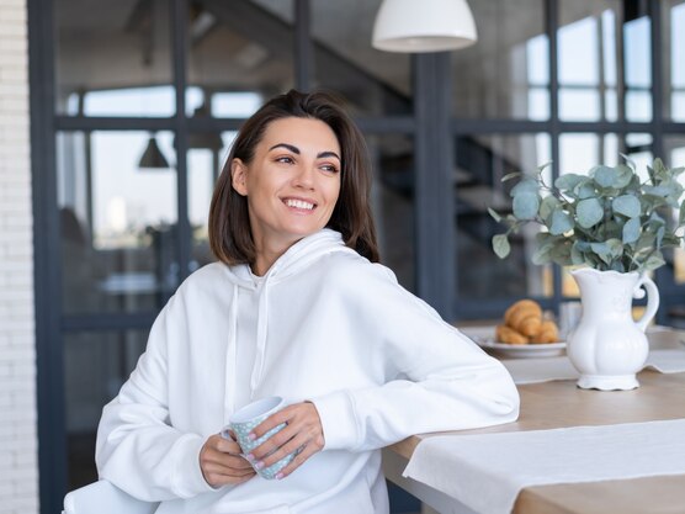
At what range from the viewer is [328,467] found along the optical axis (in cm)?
187

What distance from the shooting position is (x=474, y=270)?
7.87 metres

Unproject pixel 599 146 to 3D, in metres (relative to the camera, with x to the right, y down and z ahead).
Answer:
(1.36, -0.59, 5.87)

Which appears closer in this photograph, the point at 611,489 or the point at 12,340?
the point at 611,489

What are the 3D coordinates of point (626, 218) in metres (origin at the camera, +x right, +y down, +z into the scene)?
(0.58, -0.08, 2.26)

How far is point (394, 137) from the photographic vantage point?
777 centimetres

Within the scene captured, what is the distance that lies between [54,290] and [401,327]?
10.3 feet

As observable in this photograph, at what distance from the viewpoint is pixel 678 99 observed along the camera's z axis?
18.5ft

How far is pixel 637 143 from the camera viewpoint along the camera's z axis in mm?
5446

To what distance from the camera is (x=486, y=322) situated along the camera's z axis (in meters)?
5.18

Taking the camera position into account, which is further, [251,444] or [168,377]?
[168,377]

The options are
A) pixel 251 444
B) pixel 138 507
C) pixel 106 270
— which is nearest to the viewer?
pixel 251 444

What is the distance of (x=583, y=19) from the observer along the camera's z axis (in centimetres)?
567

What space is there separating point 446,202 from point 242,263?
119 inches

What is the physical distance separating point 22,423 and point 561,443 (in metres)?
3.40

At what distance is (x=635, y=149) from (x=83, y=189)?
8.95ft

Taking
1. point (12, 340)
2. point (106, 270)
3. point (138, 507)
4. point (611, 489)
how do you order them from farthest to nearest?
point (106, 270) > point (12, 340) > point (138, 507) > point (611, 489)

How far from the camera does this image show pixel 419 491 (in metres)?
1.89

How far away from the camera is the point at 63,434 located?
4.73 metres

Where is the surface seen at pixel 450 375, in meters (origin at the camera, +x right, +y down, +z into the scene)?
(0.18, 0.19, 1.82)

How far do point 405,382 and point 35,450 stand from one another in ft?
10.5

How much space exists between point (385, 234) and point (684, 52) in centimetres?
307

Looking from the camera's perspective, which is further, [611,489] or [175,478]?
[175,478]
